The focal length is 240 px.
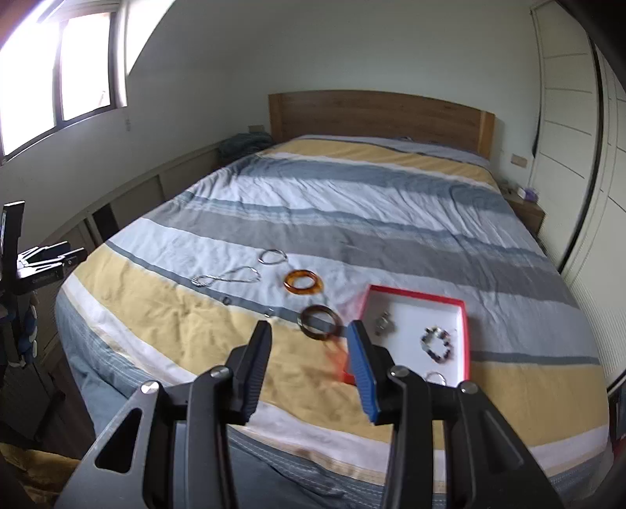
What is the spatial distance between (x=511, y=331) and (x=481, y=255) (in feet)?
0.924

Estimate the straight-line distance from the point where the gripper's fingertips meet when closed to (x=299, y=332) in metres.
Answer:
0.308

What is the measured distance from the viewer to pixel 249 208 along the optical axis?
0.870 meters

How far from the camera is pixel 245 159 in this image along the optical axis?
4.560 ft

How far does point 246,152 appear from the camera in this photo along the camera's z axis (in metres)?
1.830

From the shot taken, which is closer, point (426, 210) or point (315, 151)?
point (426, 210)

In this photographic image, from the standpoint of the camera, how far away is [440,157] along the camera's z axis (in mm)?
1283

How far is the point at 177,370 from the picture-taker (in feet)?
1.157

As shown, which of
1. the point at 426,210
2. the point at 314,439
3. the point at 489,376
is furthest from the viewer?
the point at 426,210

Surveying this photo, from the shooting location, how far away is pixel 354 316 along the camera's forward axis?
1.477 feet

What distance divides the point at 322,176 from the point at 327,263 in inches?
27.08

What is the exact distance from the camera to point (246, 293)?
510 millimetres

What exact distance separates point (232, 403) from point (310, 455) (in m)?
0.285

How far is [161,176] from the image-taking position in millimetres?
1445

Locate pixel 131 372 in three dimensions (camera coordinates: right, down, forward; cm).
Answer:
(-32.5, 19.9, 31.5)

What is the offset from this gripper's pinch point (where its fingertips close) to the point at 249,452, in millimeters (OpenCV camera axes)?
(-83, 217, 113)

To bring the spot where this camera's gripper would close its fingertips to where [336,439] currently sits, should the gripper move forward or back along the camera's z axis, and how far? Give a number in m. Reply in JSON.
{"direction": "forward", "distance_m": 0.137}

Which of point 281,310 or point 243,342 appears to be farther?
point 281,310

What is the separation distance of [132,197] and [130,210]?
90 millimetres

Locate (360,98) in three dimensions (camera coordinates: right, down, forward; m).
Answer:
(0.384, -1.266, 1.499)

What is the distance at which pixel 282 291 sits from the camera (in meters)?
0.508

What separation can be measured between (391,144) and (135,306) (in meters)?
1.631

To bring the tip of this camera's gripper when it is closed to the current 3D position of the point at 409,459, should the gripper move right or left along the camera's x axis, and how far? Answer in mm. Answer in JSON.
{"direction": "right", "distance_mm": 23}

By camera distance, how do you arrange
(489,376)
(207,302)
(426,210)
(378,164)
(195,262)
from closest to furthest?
(489,376) < (207,302) < (195,262) < (426,210) < (378,164)

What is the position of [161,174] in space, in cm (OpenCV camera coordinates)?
(-109.3, -65.6, 143.5)

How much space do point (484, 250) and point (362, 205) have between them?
1.501 feet

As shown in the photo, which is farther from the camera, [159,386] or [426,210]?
[426,210]
